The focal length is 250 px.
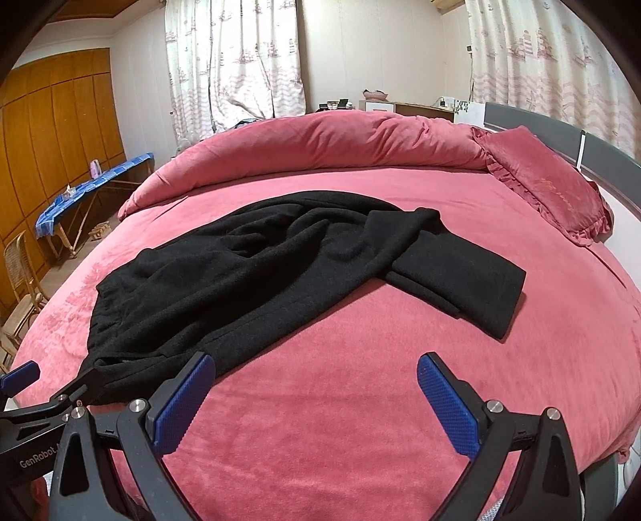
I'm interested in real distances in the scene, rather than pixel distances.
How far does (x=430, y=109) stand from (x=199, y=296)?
2.843 metres

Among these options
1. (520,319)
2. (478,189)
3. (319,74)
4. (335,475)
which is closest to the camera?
(335,475)

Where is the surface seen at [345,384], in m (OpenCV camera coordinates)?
(0.034, 0.116, 0.259)

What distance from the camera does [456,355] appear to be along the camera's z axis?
26.9cm

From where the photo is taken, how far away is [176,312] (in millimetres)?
291

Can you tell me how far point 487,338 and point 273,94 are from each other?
250.8cm

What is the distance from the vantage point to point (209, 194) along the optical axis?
29.14 inches

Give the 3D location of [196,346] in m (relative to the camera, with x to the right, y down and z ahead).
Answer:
(-0.151, 0.084, 0.287)

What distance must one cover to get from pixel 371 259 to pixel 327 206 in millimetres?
149

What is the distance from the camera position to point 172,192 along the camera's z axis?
766 mm

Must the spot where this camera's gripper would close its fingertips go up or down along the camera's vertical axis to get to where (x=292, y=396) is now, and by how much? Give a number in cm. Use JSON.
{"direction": "down", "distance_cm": 9.1}

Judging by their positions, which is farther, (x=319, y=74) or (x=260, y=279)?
(x=319, y=74)

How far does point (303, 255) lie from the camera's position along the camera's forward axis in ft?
1.245

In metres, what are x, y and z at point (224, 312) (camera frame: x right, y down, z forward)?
(-0.121, 0.043, 0.317)

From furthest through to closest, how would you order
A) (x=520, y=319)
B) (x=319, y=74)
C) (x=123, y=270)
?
(x=319, y=74)
(x=123, y=270)
(x=520, y=319)

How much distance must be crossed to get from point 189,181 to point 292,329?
0.725 m

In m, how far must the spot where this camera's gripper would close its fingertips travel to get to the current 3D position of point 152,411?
0.088

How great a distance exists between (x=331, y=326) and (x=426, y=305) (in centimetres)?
14.1

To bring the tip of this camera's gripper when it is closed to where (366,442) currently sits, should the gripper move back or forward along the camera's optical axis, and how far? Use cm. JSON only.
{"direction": "forward", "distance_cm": 8.0}

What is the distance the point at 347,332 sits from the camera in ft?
1.016

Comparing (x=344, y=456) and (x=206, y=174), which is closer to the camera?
(x=344, y=456)

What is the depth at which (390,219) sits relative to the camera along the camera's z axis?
0.441 meters

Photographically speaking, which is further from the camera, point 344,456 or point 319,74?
point 319,74

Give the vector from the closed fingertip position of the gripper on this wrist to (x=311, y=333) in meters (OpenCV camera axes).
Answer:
(-0.005, 0.031, 0.184)

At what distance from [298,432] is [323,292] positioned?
0.620ft

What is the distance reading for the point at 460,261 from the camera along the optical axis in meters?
0.346

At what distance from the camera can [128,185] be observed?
2.433 m
